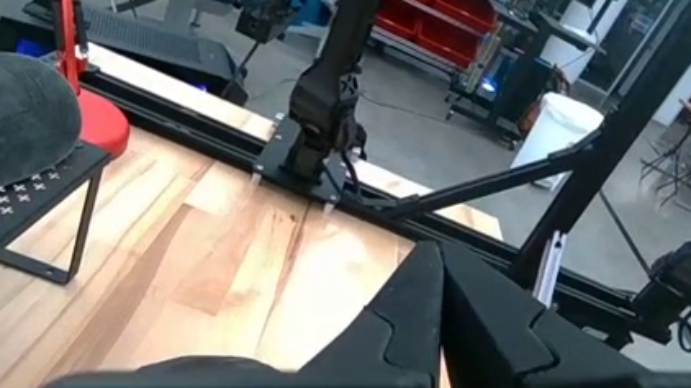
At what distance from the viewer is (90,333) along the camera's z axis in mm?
464

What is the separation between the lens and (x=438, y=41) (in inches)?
186.61

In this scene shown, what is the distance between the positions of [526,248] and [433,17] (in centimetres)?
424.9

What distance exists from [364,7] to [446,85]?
449.6 centimetres

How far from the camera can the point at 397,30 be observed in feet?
15.542

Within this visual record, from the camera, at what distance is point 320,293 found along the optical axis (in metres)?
0.613

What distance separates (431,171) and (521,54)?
1627mm

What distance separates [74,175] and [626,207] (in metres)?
4.555

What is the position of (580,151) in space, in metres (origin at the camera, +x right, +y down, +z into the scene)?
(0.317, -0.057, 0.686)

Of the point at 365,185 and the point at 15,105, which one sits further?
the point at 365,185

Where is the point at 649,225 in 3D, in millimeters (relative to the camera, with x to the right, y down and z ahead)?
(2427, 251, 4025)

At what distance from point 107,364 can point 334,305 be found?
24.0 cm

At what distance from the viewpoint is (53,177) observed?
0.392 m

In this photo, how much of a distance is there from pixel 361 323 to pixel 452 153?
368.3 centimetres

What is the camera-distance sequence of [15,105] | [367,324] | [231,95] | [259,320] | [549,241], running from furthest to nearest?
1. [231,95]
2. [549,241]
3. [259,320]
4. [15,105]
5. [367,324]

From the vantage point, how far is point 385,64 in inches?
189.03

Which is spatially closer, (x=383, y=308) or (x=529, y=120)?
(x=383, y=308)

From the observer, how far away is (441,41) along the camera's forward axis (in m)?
4.735

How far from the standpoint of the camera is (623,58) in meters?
4.562

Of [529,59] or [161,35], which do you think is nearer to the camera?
[161,35]

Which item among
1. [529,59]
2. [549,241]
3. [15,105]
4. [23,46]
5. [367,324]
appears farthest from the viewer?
[529,59]

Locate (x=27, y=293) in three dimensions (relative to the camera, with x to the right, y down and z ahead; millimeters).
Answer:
(-266, 84, 472)

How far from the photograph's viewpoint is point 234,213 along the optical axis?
2.211 ft
